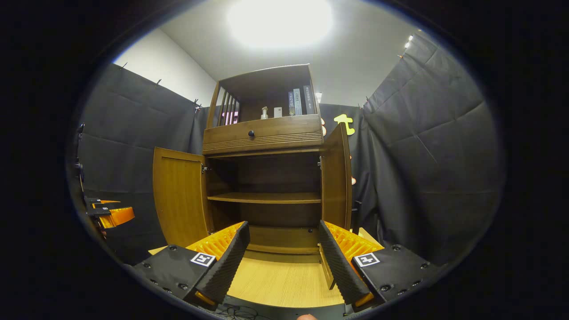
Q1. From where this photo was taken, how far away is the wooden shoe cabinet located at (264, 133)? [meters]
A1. ~0.580 m

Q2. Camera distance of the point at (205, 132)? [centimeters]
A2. ~63.0 cm

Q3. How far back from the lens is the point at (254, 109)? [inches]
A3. ~39.4 in

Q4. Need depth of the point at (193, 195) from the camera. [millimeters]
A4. ~535 mm

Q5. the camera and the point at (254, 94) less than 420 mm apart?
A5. No

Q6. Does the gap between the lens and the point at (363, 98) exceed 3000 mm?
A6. No

